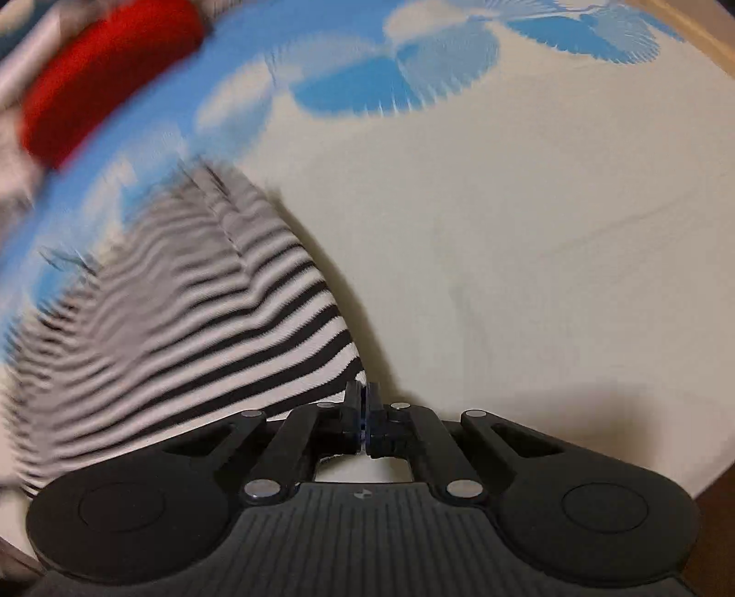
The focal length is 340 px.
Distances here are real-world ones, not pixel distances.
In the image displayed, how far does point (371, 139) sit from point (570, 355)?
25.2 cm

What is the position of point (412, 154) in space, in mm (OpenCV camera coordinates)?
(40, -136, 279)

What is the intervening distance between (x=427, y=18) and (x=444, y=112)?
274mm

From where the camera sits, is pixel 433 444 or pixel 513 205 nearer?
pixel 433 444

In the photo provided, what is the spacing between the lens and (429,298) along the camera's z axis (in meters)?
0.229

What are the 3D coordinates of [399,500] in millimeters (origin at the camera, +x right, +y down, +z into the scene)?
(6, 35, 56)

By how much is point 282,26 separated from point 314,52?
21.9cm

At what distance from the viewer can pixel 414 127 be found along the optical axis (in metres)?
0.291

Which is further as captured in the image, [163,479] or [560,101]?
[560,101]

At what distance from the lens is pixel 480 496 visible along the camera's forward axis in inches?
2.13

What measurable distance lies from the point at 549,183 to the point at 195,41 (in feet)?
2.739

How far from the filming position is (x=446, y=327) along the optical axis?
21.8 centimetres

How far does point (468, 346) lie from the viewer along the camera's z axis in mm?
211

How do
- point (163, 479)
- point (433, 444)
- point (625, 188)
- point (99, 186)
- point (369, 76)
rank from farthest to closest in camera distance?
point (99, 186) → point (369, 76) → point (625, 188) → point (433, 444) → point (163, 479)

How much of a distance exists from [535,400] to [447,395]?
5.5 centimetres

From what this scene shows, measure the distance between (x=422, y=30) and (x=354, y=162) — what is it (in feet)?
0.970

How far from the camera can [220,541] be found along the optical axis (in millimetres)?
41

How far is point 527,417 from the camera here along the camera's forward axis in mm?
184

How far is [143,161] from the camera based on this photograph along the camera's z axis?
16.77 inches

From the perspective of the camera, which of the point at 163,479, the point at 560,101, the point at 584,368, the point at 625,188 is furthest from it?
the point at 560,101

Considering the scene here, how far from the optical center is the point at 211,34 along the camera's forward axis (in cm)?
62.5

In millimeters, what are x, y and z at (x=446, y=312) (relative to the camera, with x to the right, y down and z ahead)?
(52, 2, 222)

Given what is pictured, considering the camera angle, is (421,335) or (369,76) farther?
(369,76)
